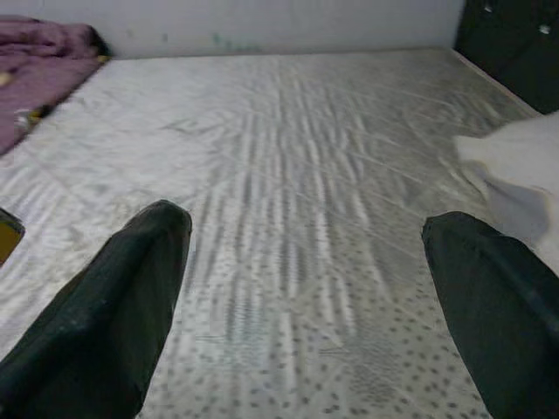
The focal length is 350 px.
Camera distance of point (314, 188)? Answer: I'd estimate 67.7 cm.
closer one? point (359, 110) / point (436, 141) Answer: Point (436, 141) is closer.
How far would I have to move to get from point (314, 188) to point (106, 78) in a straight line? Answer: I'd say 87.2 cm.
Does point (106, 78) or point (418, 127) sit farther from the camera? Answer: Point (106, 78), by depth.
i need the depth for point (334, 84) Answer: It's roughly 105.9 cm from the lens.
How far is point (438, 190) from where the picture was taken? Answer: The camera is 67.1 cm from point (438, 190).
